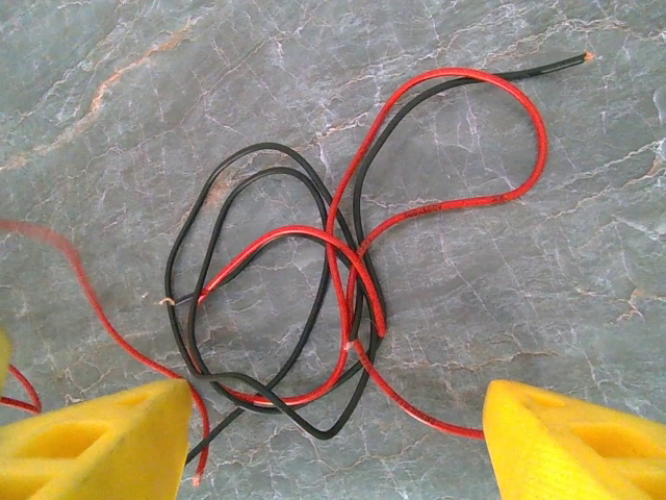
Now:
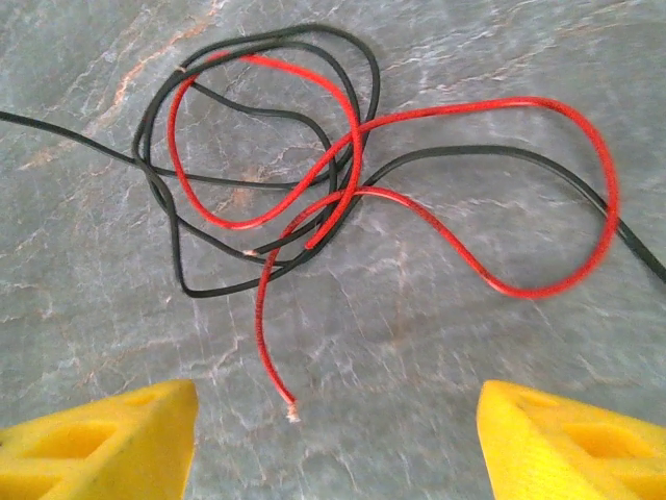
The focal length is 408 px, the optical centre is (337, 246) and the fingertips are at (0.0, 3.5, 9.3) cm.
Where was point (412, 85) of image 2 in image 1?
[368, 99]
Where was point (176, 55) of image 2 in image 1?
[151, 67]
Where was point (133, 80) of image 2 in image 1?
[110, 89]
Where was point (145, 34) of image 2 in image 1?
[121, 46]
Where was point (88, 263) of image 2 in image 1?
[64, 262]
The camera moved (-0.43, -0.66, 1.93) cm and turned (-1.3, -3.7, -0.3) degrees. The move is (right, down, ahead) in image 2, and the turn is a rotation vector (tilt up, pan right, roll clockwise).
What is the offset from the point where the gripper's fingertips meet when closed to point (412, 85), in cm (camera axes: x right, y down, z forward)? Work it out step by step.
In image 1: (368, 99)
Lens distortion: small
Without the rotation = (368, 99) rotated by (1.3, 3.7, 0.3) degrees = (396, 88)
Parallax in x = 396 - 412 = -16 px
Pixels from centre = 396 - 337 = 59 px
Depth = (focal length × move right - pixels from centre × move ahead) / parallax = (408 × (-0.43) - 59 × 1.93) / (-16) = (-175.44 - 113.87) / (-16) = -289.31 / (-16) = 18.1 cm
Right of the camera = (x - centre x) × depth / focal length = (412 - 337) × 18.1 / 408 = 3.3 cm
Down from the camera = (y - centre y) × depth / focal length = (85 - 246) × 18.1 / 408 = -7.1 cm
From the fingertips = (right, down, depth) - fingertips = (3.3, -7.1, 18.1) - (0.0, 3.5, 9.3) = (3.3, -10.6, 8.8) cm
Between the fingers? no
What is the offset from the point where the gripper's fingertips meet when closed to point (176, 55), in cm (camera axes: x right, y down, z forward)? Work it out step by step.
In image 1: (151, 67)
Lens distortion: small
Without the rotation = (151, 67) rotated by (1.3, 3.7, 0.3) degrees = (181, 60)
Parallax in x = 181 - 176 = 5 px, too small to triangulate
Estimated depth ≈ 22.6 cm
Right of the camera = (x - centre x) × depth / focal length = (176 - 337) × 22.6 / 408 = -8.9 cm
Down from the camera = (y - centre y) × depth / focal length = (55 - 246) × 22.6 / 408 = -10.6 cm
From the fingertips = (right, down, depth) - fingertips = (-8.9, -10.6, 22.6) - (0.0, 3.5, 9.3) = (-8.9, -14.1, 13.3) cm
Between the fingers? no
